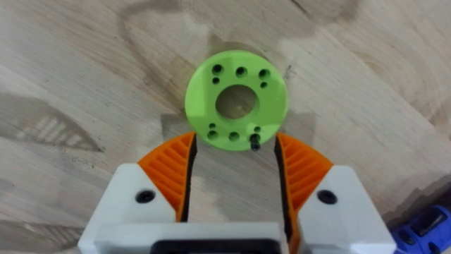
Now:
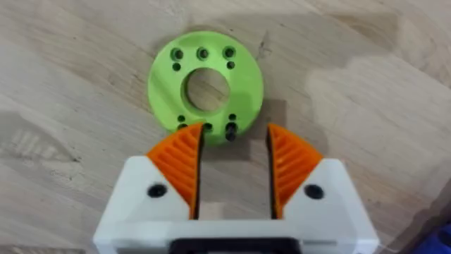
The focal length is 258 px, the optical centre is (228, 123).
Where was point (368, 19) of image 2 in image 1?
[380, 58]
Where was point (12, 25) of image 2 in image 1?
[51, 16]
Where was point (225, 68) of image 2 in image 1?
[258, 87]
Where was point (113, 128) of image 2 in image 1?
[141, 124]
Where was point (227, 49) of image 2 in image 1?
[262, 70]
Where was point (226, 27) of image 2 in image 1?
[261, 48]
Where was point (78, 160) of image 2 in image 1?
[102, 150]
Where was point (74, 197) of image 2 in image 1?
[94, 183]
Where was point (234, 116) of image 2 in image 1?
[259, 128]
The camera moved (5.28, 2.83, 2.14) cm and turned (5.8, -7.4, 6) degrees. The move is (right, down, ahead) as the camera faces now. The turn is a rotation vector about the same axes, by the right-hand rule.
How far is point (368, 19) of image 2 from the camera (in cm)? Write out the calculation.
Match in image 1: (380, 58)
Lens distortion: small
With the camera's turn undone = (380, 58) rotated by (-5.8, 7.4, -6) degrees = (417, 63)
Disparity in x = 417 − 368 = 49 px
Pixels from centre = 417 − 228 = 189 px
Depth = (focal length × move right − pixels from centre × move ahead) ÷ disparity = (258 × 5.28 − 189 × 2.14) ÷ 49 = (1362.24 − 404.46) ÷ 49 = 957.78 ÷ 49 = 19.5 cm
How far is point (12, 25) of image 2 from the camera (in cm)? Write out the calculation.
Match in image 1: (51, 16)
Lens distortion: small
With the camera's turn undone = (51, 16) rotated by (-5.8, 7.4, -6) degrees = (93, 67)
Disparity in x = 93 − 12 = 81 px
Pixels from centre = 93 − 228 = -135 px
Depth = (focal length × move right − pixels from centre × move ahead) ÷ disparity = (258 × 5.28 − (-135) × 2.14) ÷ 81 = (1362.24 − (-288.9)) ÷ 81 = 1651.14 ÷ 81 = 20.4 cm
